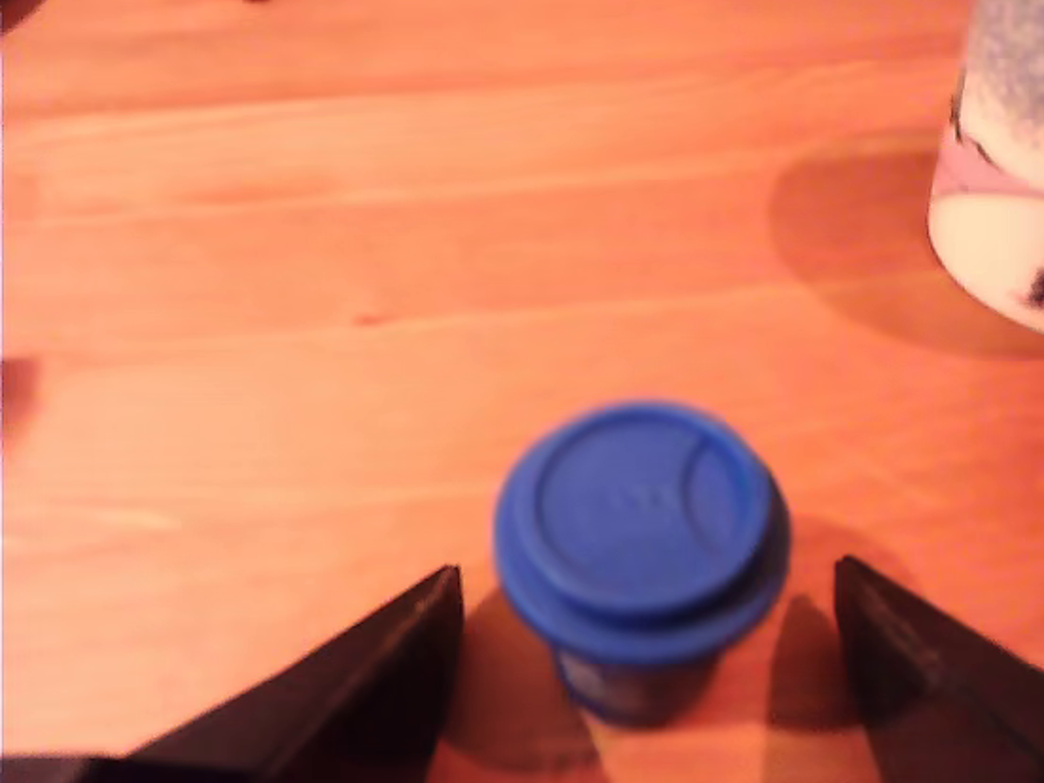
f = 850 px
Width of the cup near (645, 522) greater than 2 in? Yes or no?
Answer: No.
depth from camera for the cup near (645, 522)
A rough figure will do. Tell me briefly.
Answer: About 4 in.
